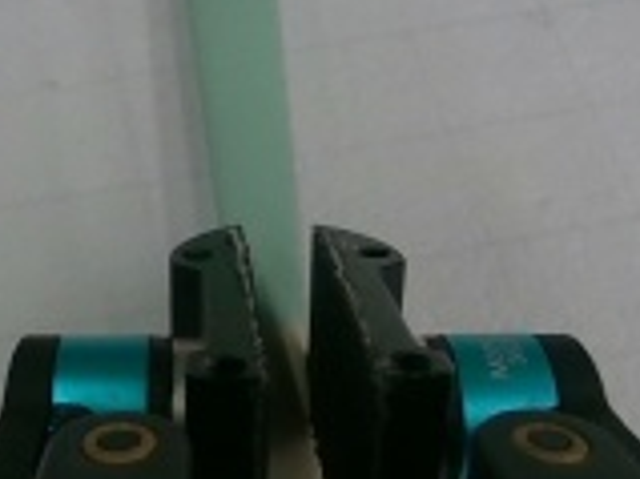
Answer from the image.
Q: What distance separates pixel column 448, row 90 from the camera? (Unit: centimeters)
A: 14.3 centimetres.
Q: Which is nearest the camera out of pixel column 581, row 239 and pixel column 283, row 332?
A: Pixel column 283, row 332.
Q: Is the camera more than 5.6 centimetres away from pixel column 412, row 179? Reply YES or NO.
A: YES.
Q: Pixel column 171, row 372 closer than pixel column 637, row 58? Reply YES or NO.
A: YES.
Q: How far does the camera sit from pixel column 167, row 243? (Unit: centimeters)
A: 12.3 centimetres.
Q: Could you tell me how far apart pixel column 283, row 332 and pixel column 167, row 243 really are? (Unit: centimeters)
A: 2.9 centimetres.
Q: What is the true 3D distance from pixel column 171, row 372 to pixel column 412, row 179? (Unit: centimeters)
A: 6.6 centimetres.
